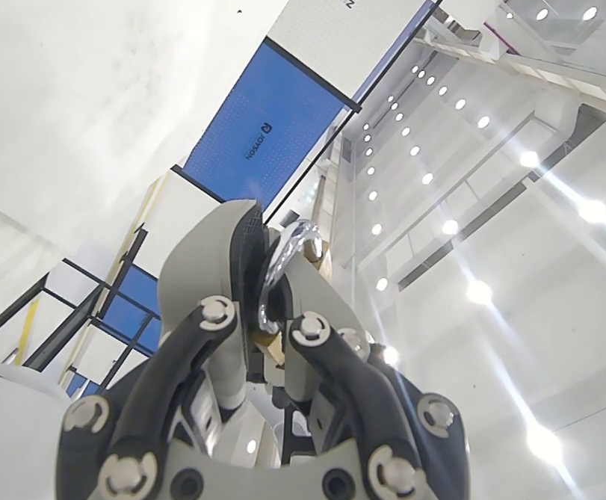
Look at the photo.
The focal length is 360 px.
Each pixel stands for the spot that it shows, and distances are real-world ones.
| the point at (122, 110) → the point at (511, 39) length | 42 feet |
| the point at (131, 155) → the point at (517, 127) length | 39 feet |
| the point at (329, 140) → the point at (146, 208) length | 8 feet |
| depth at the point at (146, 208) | 13 feet |
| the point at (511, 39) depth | 32 feet |
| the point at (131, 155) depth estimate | 1 foot |
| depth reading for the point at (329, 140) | 11 feet |
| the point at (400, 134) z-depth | 41 feet |
